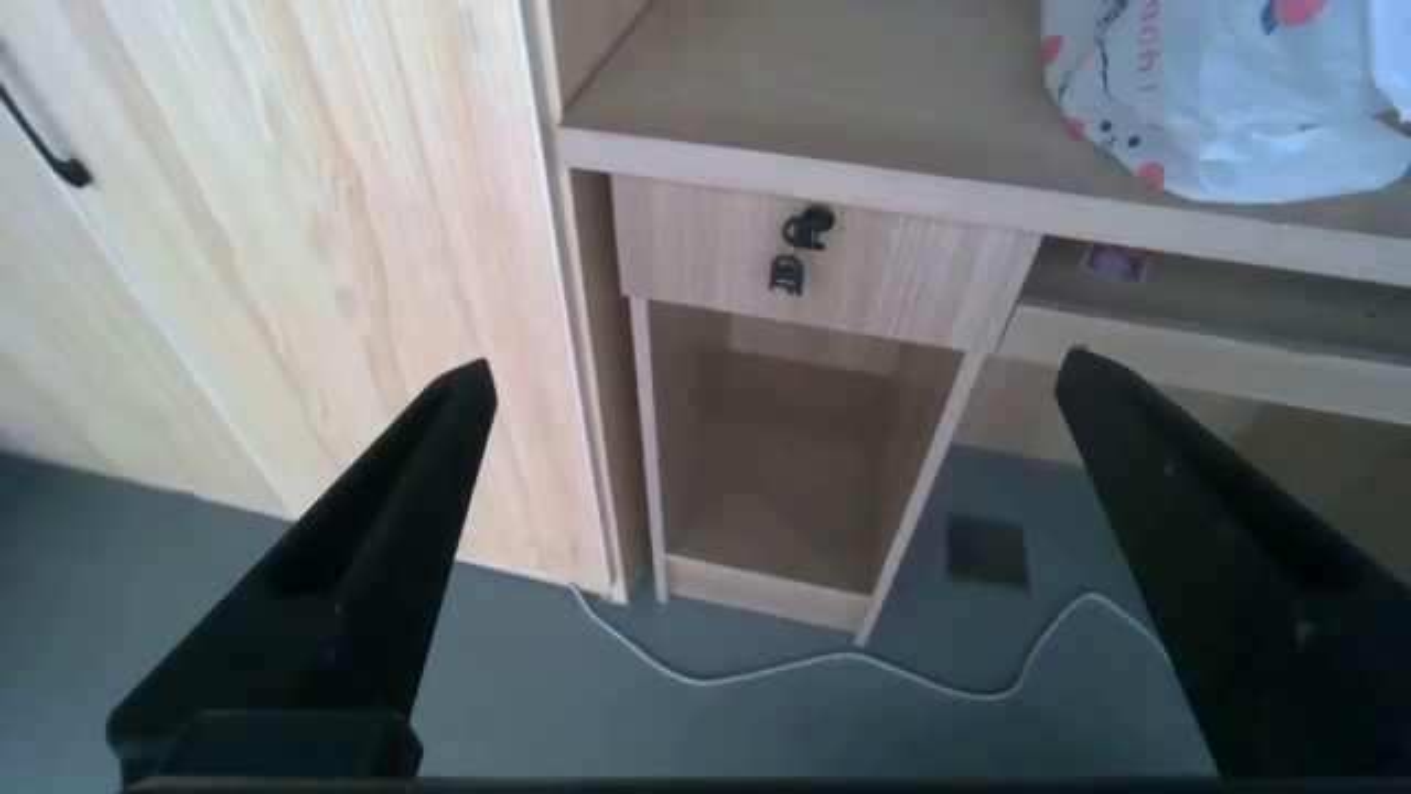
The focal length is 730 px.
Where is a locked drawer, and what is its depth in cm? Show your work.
Pixel: (913, 279)
Edges: (618, 238), (1016, 293)
Span in the image = √((1016 − 618)² + (293 − 238)²) = 402 px
Physical span ≈ 27.4 cm
Depth = focal length × physical span ÷ span in the image = 730 × 27.4 ÷ 402 = 49.8 cm
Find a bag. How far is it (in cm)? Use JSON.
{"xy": [1226, 91], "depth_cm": 35.7}
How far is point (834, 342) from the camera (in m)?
1.007
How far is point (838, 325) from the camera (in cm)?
53.2
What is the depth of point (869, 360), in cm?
101.5
